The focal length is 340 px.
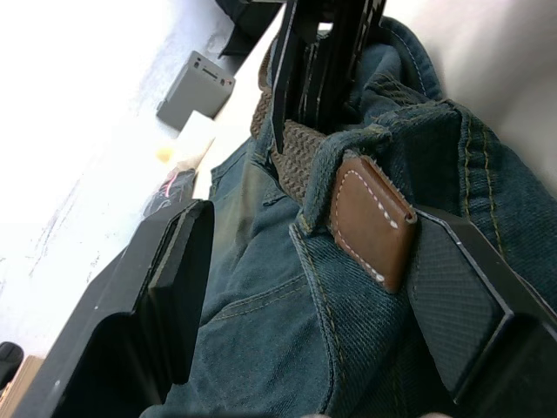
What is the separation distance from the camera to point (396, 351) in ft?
0.300

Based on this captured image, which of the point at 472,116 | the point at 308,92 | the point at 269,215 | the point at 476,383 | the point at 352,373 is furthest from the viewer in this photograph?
the point at 269,215

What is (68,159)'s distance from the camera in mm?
663

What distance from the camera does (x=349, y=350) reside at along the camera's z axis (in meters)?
0.089

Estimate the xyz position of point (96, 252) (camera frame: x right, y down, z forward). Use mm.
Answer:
(-319, 82, 609)

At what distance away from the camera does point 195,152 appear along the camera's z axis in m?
0.692

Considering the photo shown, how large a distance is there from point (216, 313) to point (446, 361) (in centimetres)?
22.2

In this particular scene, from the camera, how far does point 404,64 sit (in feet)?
0.615

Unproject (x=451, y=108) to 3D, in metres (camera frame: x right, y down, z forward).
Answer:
(0.062, -0.035, 0.118)

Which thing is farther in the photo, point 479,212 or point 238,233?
point 238,233

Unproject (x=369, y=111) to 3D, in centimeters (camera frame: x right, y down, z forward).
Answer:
(4.5, -4.6, 16.3)

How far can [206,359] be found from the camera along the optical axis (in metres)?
0.252

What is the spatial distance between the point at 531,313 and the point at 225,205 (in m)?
0.374

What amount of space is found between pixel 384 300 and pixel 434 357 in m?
0.023

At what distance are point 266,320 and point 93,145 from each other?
0.639 metres

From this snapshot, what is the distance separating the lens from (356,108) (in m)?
0.174

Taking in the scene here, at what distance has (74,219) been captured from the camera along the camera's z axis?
617mm

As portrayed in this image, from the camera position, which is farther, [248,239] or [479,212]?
[248,239]

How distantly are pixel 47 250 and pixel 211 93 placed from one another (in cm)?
43.9

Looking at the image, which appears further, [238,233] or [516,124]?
[238,233]

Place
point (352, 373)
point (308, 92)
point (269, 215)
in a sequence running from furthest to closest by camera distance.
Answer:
1. point (269, 215)
2. point (308, 92)
3. point (352, 373)

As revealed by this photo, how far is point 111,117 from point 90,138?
76mm

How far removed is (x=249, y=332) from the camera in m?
0.228
